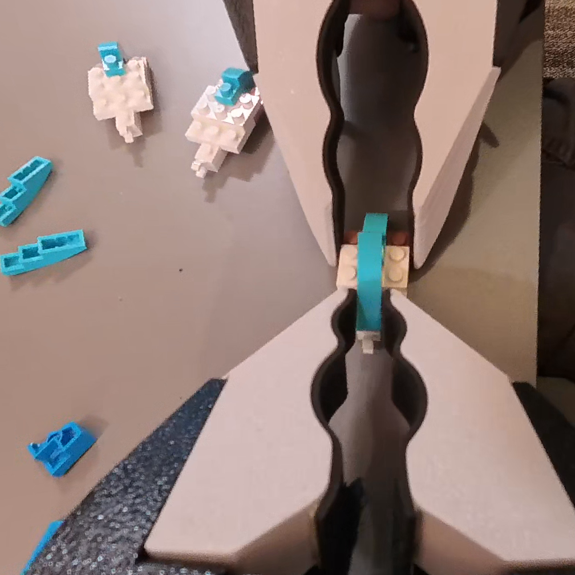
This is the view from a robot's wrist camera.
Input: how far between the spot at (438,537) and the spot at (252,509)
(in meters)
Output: 0.029 meters
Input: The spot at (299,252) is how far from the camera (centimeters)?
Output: 17.8 centimeters
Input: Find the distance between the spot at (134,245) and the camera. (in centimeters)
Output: 19.7 centimeters
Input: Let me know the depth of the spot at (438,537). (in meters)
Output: 0.062 meters
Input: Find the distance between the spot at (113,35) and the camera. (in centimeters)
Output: 25.5 centimeters
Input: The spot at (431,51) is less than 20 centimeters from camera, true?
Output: yes
